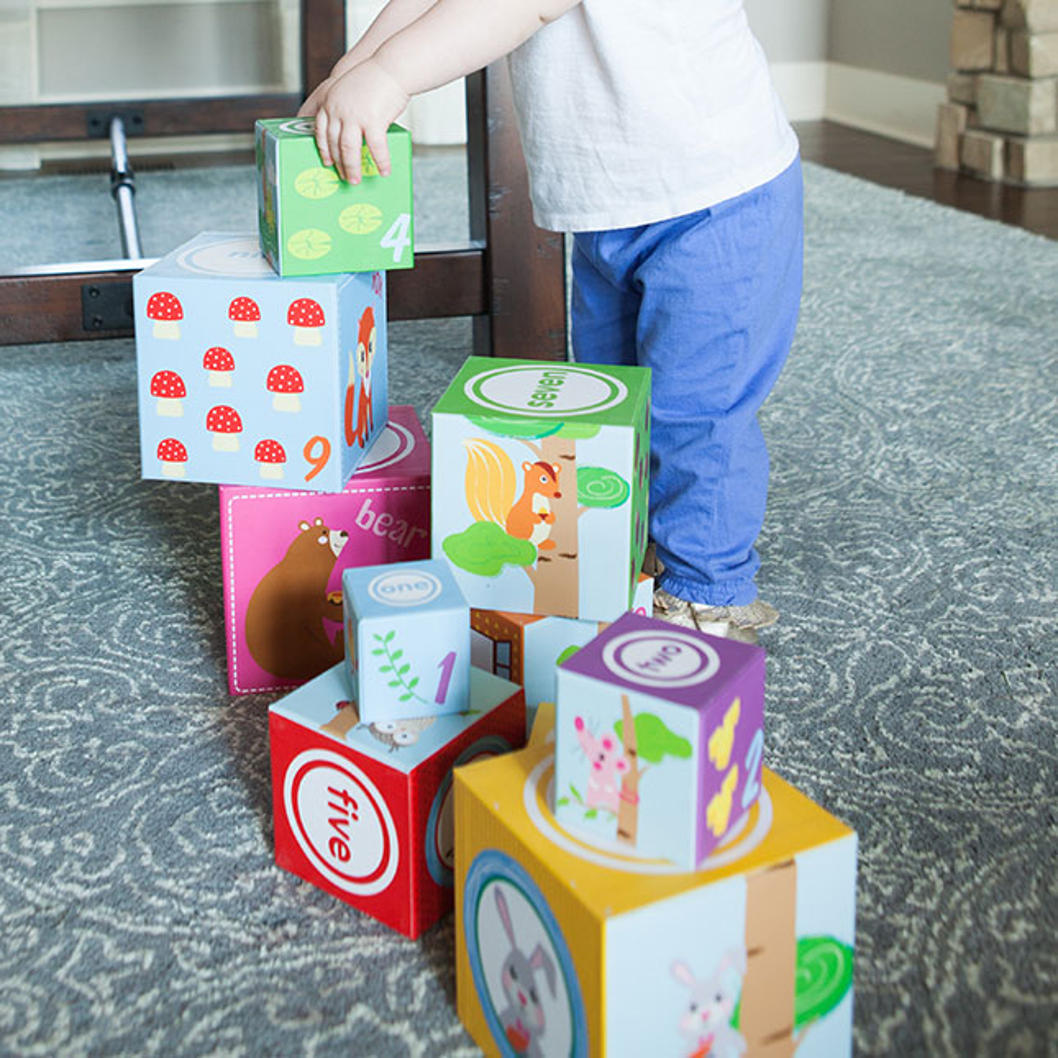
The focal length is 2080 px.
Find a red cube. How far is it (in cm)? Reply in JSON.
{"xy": [378, 793], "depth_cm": 104.4}
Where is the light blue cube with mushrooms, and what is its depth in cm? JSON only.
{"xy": [258, 368], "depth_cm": 125.0}
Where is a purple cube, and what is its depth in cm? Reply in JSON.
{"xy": [660, 738], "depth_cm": 92.6}
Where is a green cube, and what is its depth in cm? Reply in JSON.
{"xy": [543, 484], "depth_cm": 117.0}
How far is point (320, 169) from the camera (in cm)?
123.5
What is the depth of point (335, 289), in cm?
122.8
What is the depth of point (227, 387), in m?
1.258
